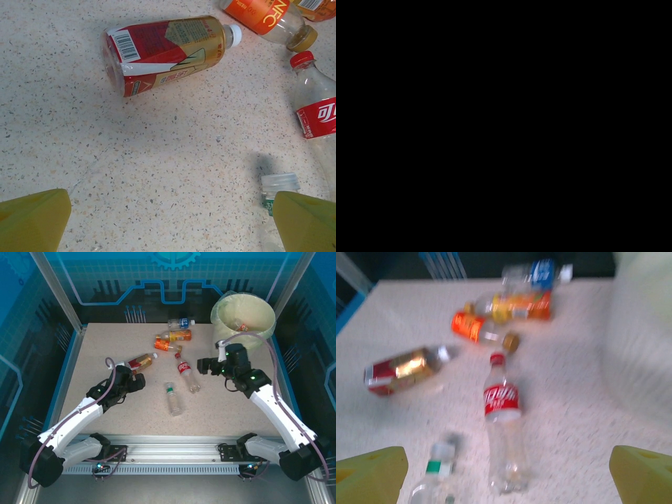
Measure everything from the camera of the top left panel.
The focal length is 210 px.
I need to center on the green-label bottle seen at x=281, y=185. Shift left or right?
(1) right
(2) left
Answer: (1)
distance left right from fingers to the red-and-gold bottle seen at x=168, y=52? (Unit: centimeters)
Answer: Left by 0.4 cm.
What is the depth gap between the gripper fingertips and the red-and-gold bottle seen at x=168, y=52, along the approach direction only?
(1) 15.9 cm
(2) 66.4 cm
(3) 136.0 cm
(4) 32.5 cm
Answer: (1)
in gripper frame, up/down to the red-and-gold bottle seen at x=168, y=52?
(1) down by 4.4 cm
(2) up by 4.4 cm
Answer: (2)
